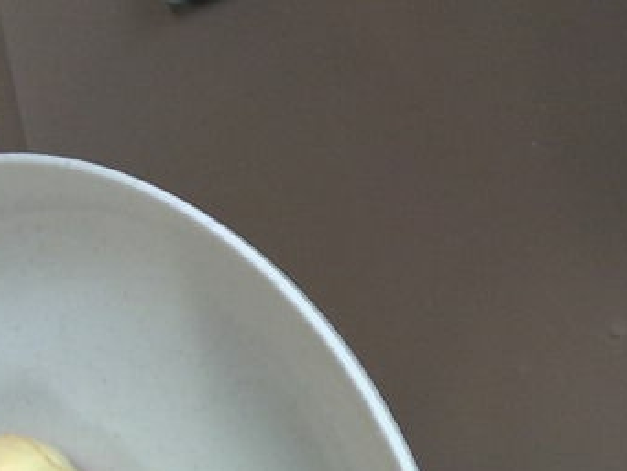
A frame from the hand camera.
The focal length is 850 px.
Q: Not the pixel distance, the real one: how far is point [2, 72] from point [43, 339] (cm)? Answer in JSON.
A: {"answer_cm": 23.4}
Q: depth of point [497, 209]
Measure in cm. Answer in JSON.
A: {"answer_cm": 28.8}
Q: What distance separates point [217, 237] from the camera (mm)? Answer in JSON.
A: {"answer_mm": 179}
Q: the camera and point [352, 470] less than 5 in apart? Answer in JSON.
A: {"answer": false}
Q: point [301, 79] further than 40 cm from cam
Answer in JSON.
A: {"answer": false}
